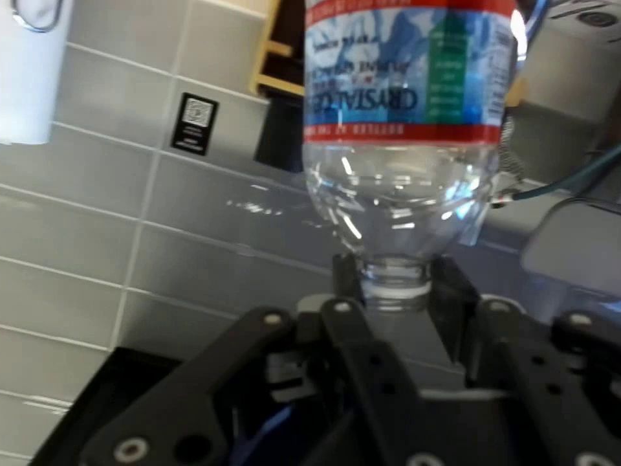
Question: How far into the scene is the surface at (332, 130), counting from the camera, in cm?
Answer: Approx. 14.1 centimeters.

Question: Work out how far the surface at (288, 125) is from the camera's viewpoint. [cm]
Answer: Approx. 55.1 centimeters.

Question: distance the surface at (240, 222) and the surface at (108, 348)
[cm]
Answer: Approx. 27.5 centimeters.

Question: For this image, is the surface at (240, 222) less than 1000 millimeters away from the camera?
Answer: Yes.

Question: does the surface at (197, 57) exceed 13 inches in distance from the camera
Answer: Yes.

